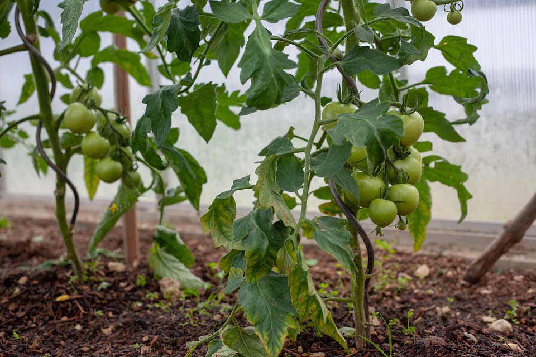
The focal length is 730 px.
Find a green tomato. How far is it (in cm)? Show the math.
Pixel: (410, 126)
Opposite edges: (397, 109), (415, 142)
Size in pixels = sqrt((415 - 397)**2 + (142 - 109)**2) = 38 px
Actual size ~ 5.4 cm
Depth = focal length * actual size / size in pixels = 730 * 5.4 / 38 = 103.7 cm
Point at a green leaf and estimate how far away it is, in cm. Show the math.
Pixel: (311, 302)
Opposite edges: (293, 268), (345, 350)
Size in pixels = sqrt((345 - 293)**2 + (350 - 268)**2) = 97 px
Actual size ~ 13.1 cm
Depth = focal length * actual size / size in pixels = 730 * 13.1 / 97 = 98.6 cm
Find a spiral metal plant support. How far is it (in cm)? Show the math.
Pixel: (39, 123)
Opposite edges: (18, 8), (73, 227)
Size in pixels = sqrt((73 - 18)**2 + (227 - 8)**2) = 226 px
Actual size ~ 46.2 cm
Depth = focal length * actual size / size in pixels = 730 * 46.2 / 226 = 149.2 cm
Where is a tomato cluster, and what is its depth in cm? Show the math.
Pixel: (388, 173)
Opposite edges: (355, 106), (400, 229)
Size in pixels = sqrt((400 - 355)**2 + (229 - 106)**2) = 131 px
Actual size ~ 18.8 cm
Depth = focal length * actual size / size in pixels = 730 * 18.8 / 131 = 104.8 cm
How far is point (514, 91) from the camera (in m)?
1.922
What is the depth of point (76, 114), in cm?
145.9
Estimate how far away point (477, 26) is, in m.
1.905
